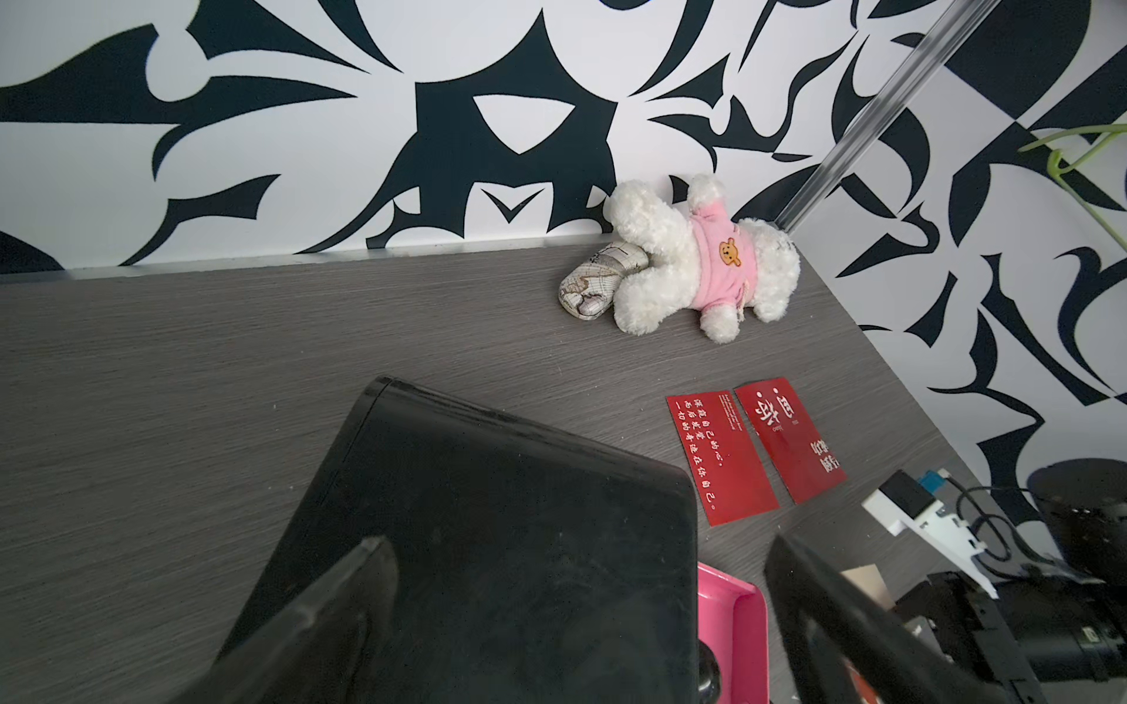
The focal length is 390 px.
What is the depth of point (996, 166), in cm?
56.3
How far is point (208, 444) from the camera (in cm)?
33.0
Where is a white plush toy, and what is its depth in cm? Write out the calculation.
Location: (722, 265)
Edges: (696, 176), (711, 338)
Span in the image = √((711 - 696)² + (338 - 176)²) = 163 px
Physical span ≈ 21.9 cm
Distance = focal length × physical span / span in the image = 390 × 21.9 / 163 = 52.4 cm
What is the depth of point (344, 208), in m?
0.453
